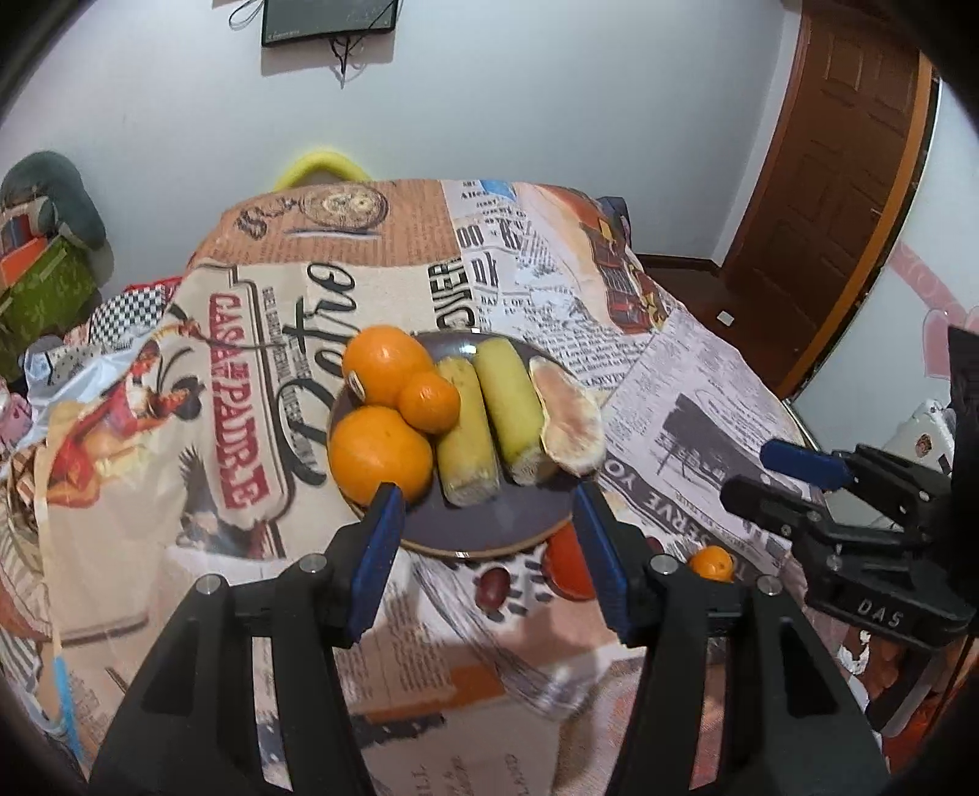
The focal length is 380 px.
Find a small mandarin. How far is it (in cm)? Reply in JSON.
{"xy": [428, 403], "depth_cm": 21.3}
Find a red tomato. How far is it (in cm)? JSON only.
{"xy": [569, 566], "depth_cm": 18.4}
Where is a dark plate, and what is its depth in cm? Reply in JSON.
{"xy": [489, 526], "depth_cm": 22.1}
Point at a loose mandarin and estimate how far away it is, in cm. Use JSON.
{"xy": [710, 563], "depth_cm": 20.2}
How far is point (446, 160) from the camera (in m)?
1.110
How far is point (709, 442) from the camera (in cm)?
30.0
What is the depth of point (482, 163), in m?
1.159
